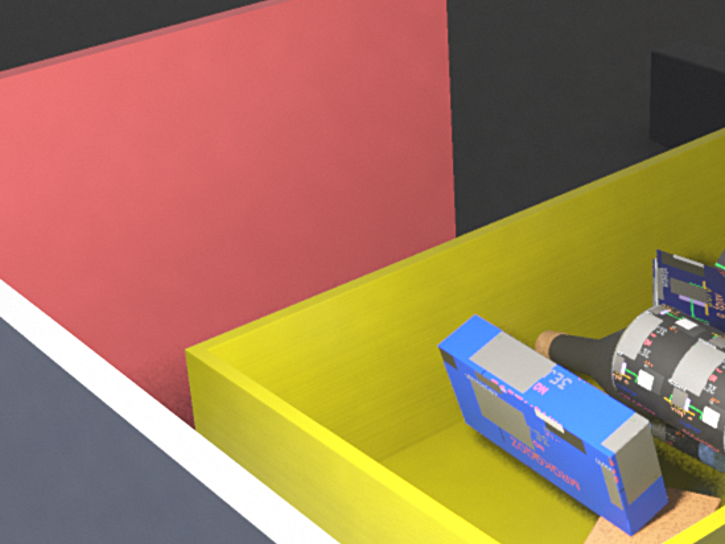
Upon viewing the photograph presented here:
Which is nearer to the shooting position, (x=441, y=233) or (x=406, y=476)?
(x=406, y=476)

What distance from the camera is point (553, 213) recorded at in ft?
4.263

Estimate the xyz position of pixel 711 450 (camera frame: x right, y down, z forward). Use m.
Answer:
(0.274, 0.141, 1.204)

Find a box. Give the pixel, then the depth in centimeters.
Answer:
(556, 424), 105.6 centimeters

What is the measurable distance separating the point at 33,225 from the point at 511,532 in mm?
615

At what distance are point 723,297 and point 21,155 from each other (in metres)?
0.682

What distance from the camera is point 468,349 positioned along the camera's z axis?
1.131m

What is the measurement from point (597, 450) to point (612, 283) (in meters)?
0.373

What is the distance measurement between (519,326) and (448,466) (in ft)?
0.477

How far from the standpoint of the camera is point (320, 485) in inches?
39.97

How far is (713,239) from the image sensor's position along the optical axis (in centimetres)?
145.3

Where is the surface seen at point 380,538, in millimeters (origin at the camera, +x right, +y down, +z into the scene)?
(12, 169, 973)

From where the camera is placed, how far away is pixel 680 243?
56.02 inches

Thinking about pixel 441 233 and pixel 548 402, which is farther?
pixel 441 233

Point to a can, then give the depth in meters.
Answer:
[704,383], 1.025 meters

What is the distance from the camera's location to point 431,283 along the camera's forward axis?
48.61 inches

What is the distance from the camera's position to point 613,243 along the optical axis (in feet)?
4.468

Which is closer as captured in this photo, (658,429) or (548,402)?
(548,402)

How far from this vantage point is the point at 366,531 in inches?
38.79
